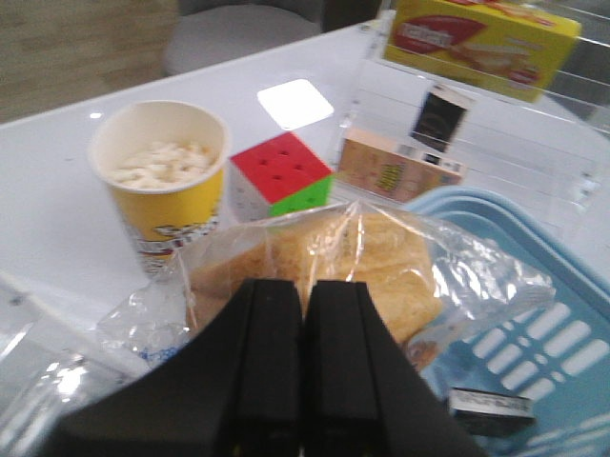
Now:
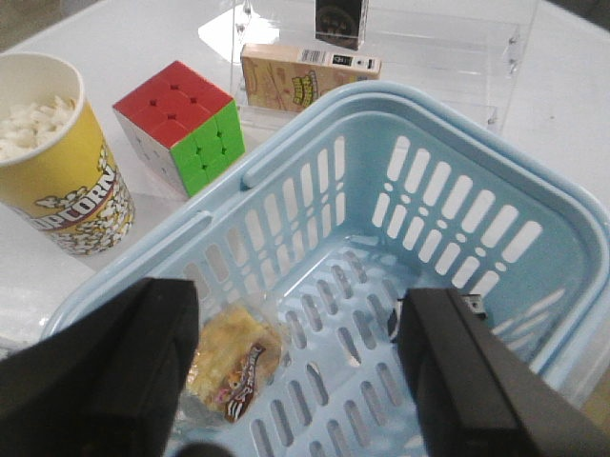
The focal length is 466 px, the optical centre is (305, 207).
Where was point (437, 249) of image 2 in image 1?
[496, 348]
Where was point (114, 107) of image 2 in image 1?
[229, 159]
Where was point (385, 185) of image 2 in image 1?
hidden
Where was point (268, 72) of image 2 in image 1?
[362, 156]
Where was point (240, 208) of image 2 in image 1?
hidden
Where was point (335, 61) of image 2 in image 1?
[425, 159]
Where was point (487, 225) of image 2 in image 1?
[554, 335]
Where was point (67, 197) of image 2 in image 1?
[181, 229]
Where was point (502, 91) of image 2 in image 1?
[567, 215]
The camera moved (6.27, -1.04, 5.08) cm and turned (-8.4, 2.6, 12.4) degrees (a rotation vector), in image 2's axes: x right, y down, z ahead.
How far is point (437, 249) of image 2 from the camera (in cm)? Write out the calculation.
In image 1: (496, 348)
Lens distortion: small
Without the rotation = (496, 348) rotated by (8.4, -2.6, -12.4) degrees = (485, 235)
Parallax in x = 485 - 437 = 48 px
Pixels from centre = 485 - 305 = 180 px
Depth = (focal length * move right - pixels from centre * move ahead) / parallax = (466 * 6.27 - 180 * 5.08) / 48 = (2921.82 - 914.4) / 48 = 2007.42 / 48 = 41.8 cm
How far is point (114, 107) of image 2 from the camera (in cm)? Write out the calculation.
In image 1: (229, 159)
Lens distortion: small
Without the rotation = (229, 159) rotated by (8.4, -2.6, -12.4) degrees = (189, 109)
Parallax in x = 189 - 114 = 75 px
Pixels from centre = 189 - 305 = -116 px
Depth = (focal length * move right - pixels from centre * move ahead) / parallax = (466 * 6.27 - (-116) * 5.08) / 75 = (2921.82 - (-589.28)) / 75 = 3511.1 / 75 = 46.8 cm
